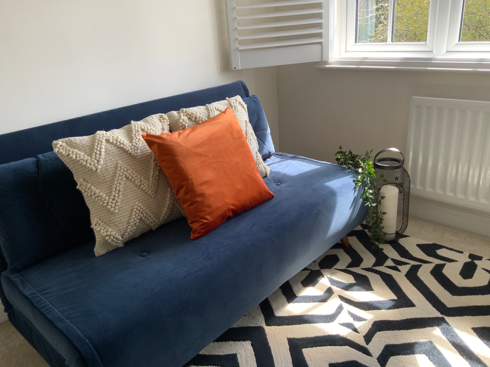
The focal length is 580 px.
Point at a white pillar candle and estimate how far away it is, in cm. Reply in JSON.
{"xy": [389, 207], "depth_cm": 293.3}
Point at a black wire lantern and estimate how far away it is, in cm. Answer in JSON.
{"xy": [398, 182], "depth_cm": 301.7}
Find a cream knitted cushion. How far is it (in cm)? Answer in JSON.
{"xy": [120, 181], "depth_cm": 242.1}
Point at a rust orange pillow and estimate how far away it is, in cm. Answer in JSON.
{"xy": [210, 171], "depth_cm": 250.2}
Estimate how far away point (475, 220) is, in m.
3.05
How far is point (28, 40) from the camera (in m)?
2.56
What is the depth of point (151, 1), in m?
2.93
